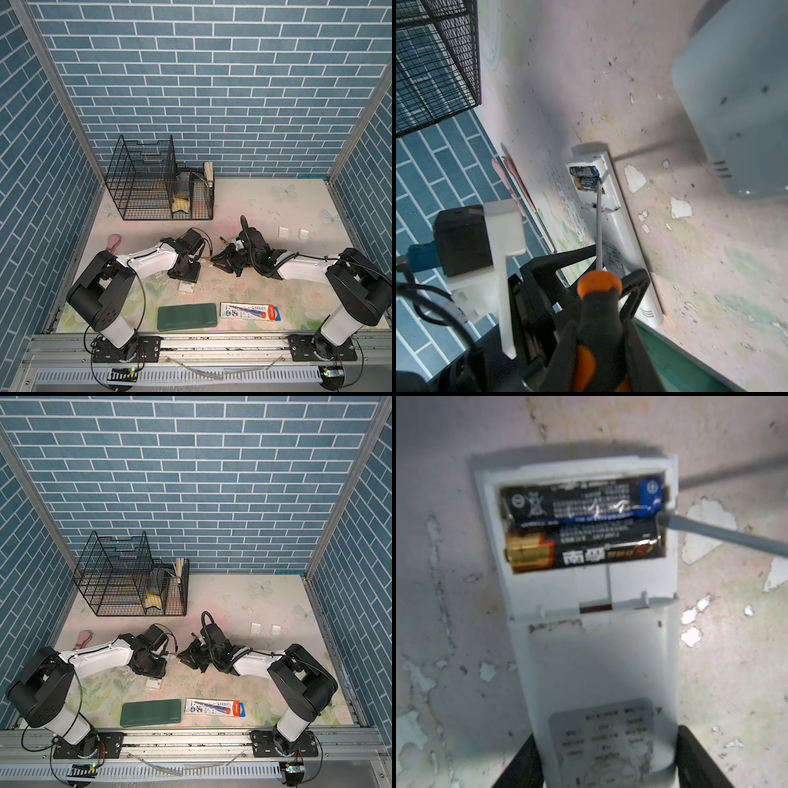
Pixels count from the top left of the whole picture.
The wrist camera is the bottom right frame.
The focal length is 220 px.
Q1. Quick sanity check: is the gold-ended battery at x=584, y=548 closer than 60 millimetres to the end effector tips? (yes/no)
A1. no

